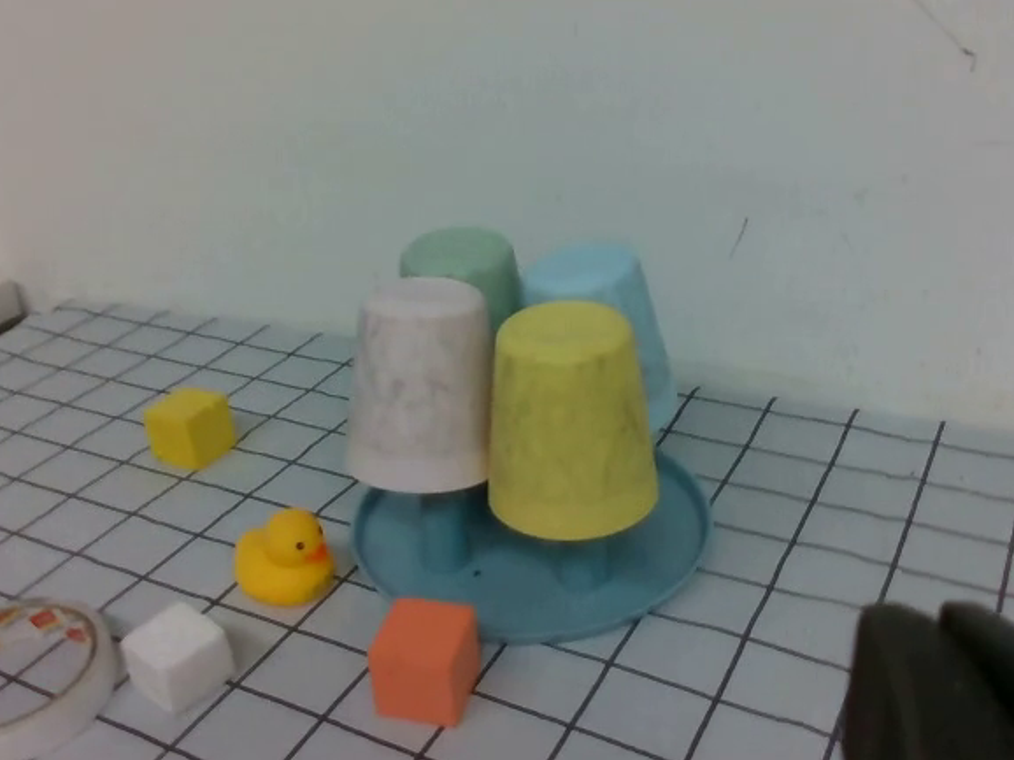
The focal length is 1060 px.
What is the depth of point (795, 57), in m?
0.504
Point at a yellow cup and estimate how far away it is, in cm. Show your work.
Pixel: (572, 471)
Endpoints: (573, 301), (573, 539)
Size in the image = 539 - 301 = 238 px
Real size ≈ 9.1 cm
Distance = focal length * real size / size in the image = 1060 * 9.1 / 238 = 40.5 cm
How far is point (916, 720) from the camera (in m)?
0.089
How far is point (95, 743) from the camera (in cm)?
39.3
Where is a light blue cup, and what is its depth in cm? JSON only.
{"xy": [600, 272], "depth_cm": 45.1}
